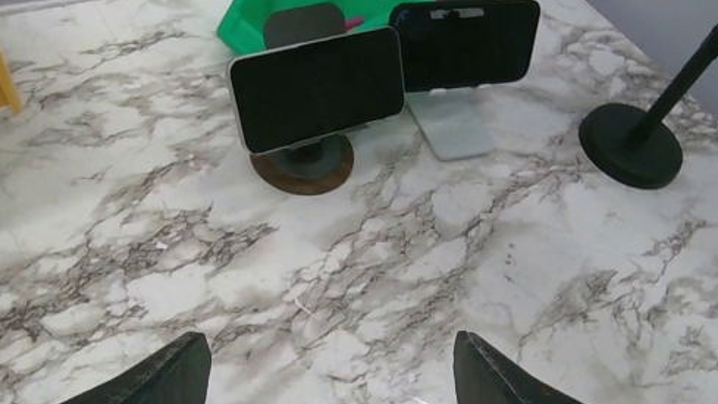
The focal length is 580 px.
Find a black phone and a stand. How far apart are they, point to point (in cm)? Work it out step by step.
Black phone: at (301, 93), depth: about 43.2 cm
Stand: at (627, 141), depth: about 59.9 cm
Difference in the image plane: about 32.5 cm
Depth difference = 59.9 - 43.2 = 16.7 cm
Total distance = sqrt(difference in the image plane^2 + depth difference^2) = sqrt(32.5^2 + 16.7^2) = 36.5 cm
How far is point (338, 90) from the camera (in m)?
0.447
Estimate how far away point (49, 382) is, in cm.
37.5
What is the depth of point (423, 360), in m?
0.438
